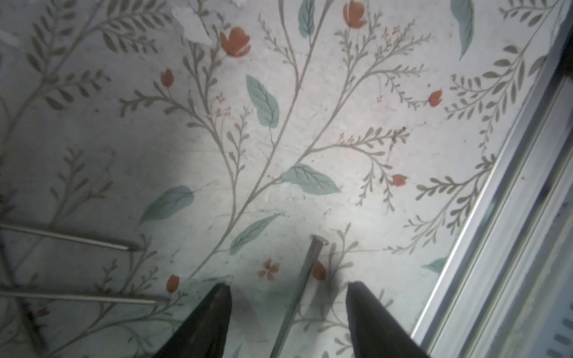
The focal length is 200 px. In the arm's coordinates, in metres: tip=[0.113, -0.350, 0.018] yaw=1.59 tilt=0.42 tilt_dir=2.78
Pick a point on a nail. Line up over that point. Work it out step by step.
Nail: at (297, 294)
Going straight down, the gripper lands at: (284, 283)
Error right in the image: about 0.007 m
Error up in the image: about -0.007 m
Image right, in the arm's axes = (cos(yaw), sin(yaw)) = (cos(1.59), sin(1.59)) = (-0.019, 1.000)
Image up, in the arm's axes = (-sin(yaw), cos(yaw)) = (-1.000, -0.019)
Move = error right * image right + error up * image up = 0.007 * (-0.019, 1.000) + (-0.007) * (-1.000, -0.019) = (0.007, 0.007) m
Target = tip + move = (0.113, -0.350) + (0.007, 0.007) = (0.120, -0.343) m
Length of the move = sqrt(0.007^2 + 0.007^2) = 0.010 m
Lined up to begin with (within 0.02 m)? 0.010 < 0.02, so yes
